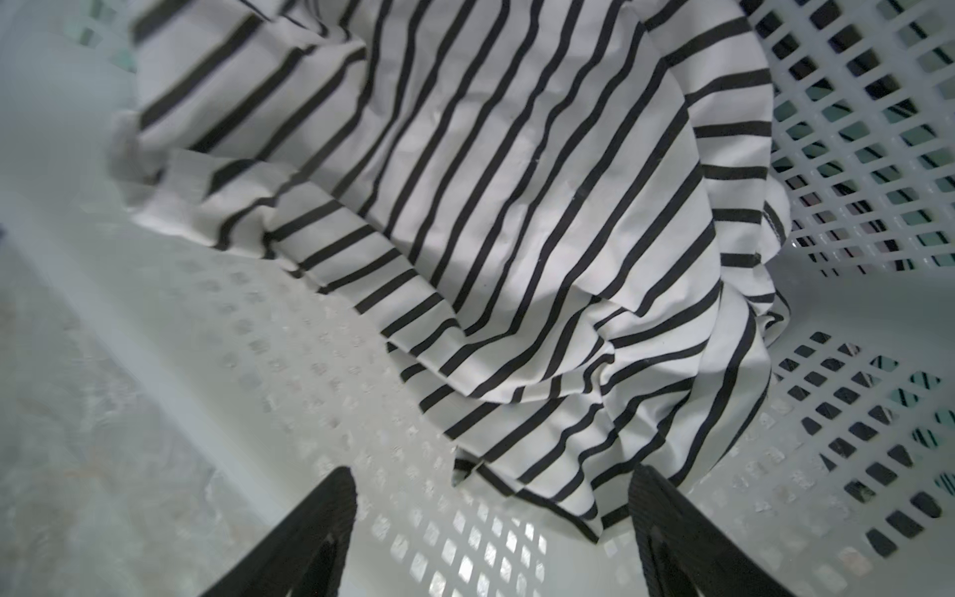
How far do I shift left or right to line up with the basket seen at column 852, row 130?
right: 14.8 centimetres
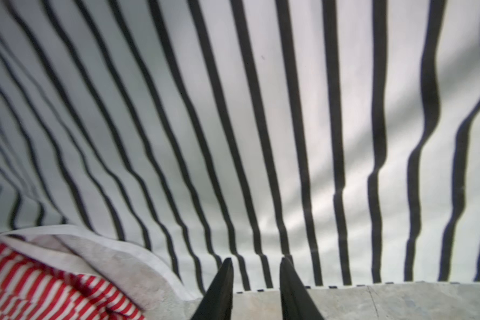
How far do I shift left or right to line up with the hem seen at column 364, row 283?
right: 7.9 centimetres
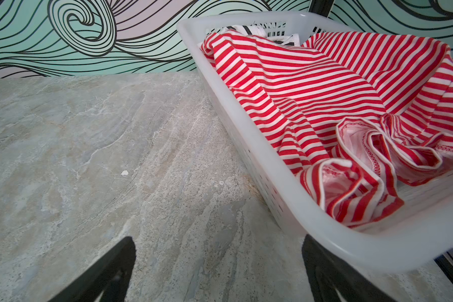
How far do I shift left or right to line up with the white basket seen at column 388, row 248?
right: 8.1 centimetres
